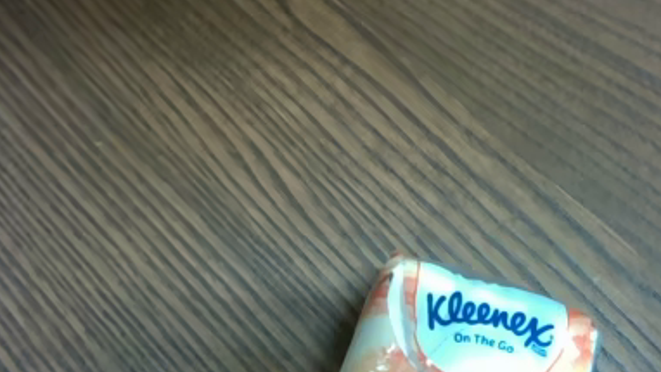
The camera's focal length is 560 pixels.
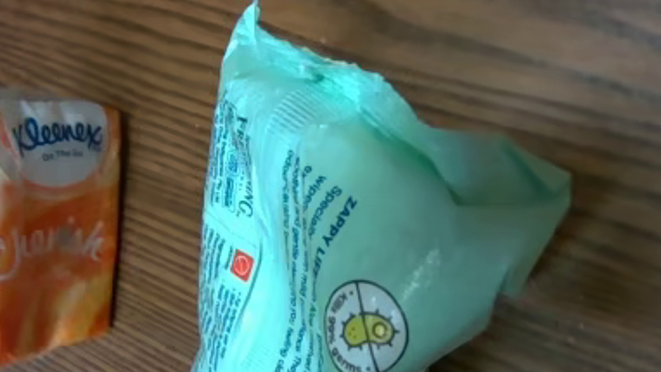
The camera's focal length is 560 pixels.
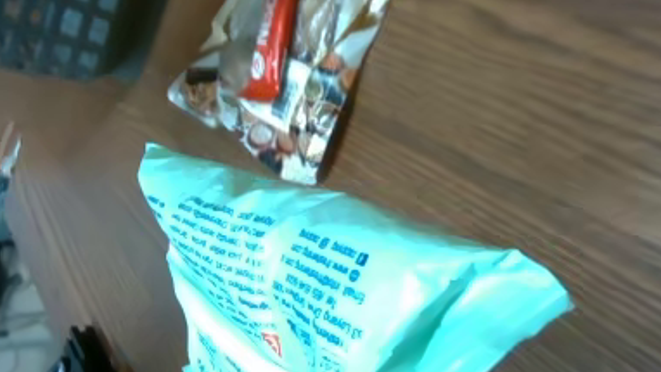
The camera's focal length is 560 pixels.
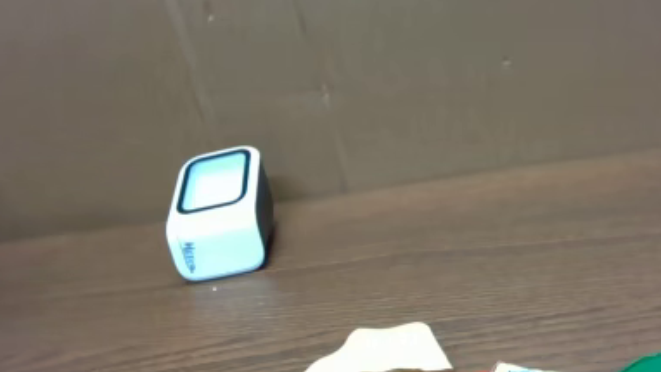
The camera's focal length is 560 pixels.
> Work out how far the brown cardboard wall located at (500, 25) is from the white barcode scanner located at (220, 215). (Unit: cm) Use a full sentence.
From the brown cardboard wall located at (500, 25) to the white barcode scanner located at (220, 215) it is 31.9 cm.
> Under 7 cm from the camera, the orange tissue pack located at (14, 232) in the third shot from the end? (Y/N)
N
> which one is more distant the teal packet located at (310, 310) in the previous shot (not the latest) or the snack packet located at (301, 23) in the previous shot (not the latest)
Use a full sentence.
Seen from the camera, of the teal packet located at (310, 310) in the previous shot (not the latest) and the snack packet located at (301, 23) in the previous shot (not the latest) the further one is the snack packet.
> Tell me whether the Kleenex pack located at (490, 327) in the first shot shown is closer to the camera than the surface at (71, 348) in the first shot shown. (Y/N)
Y
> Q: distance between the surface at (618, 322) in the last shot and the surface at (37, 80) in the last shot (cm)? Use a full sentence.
The distance from the surface at (618, 322) in the last shot to the surface at (37, 80) in the last shot is 66.8 cm.
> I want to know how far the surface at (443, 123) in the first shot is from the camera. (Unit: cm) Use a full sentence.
The camera depth at the surface at (443, 123) in the first shot is 17.1 cm.
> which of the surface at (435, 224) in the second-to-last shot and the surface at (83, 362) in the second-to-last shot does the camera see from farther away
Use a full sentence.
Comparing the surface at (83, 362) in the second-to-last shot and the surface at (435, 224) in the second-to-last shot, the more distant object is the surface at (83, 362) in the second-to-last shot.
